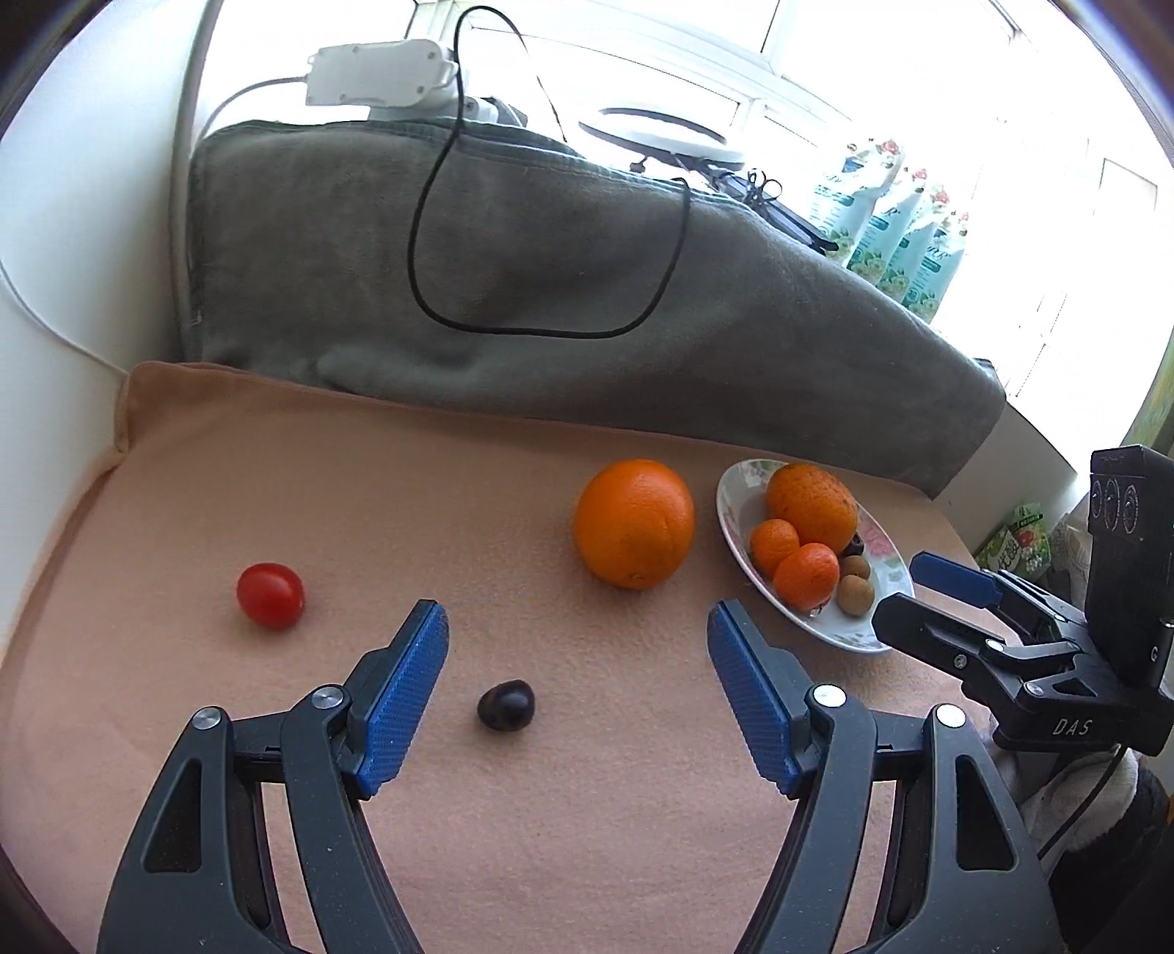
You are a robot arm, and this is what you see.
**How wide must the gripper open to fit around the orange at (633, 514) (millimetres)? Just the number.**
62

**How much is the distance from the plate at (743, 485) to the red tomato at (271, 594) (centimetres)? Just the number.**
30.5

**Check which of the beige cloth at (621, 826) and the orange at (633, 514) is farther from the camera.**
orange

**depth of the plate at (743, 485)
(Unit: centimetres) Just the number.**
31.8

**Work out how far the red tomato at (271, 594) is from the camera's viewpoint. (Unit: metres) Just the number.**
0.158

